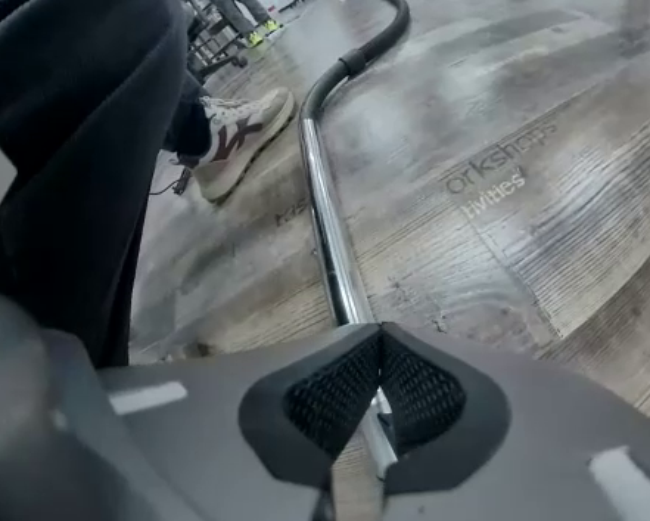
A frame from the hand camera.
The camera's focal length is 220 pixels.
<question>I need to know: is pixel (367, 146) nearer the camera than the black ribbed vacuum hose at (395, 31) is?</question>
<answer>yes</answer>
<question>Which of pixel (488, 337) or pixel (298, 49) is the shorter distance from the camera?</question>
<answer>pixel (488, 337)</answer>
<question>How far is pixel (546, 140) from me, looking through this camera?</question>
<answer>14.3 centimeters</answer>
